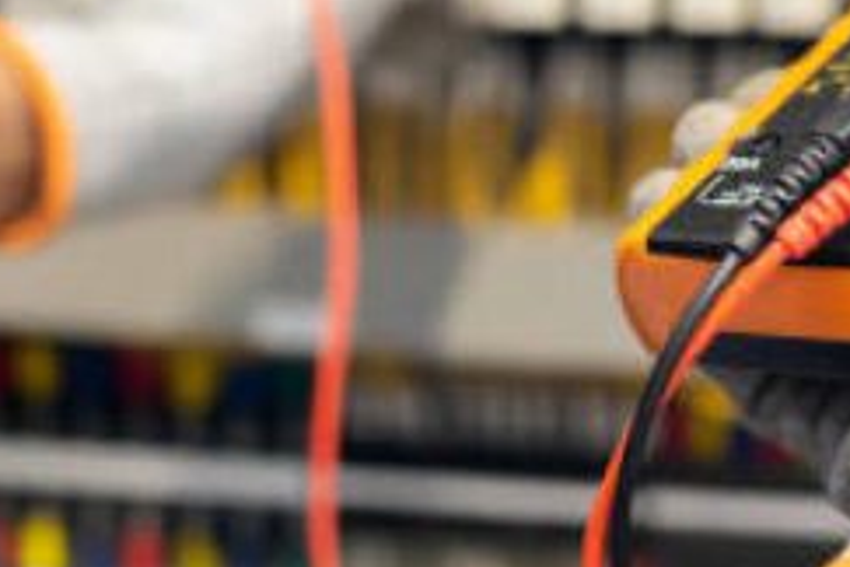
<question>how far apart the glove cuff at x=43, y=134 and the black wire at x=638, y=456</question>
<answer>0.49 m.</answer>
<question>Which is farther away in this picture, the gray cut-resistant glove at x=225, y=8 or the black wire at x=638, y=456?</question>
<answer>The gray cut-resistant glove.</answer>
<question>Where along the depth axis is the glove cuff at x=43, y=134, counting from the camera?</question>
<answer>1.21 m.</answer>
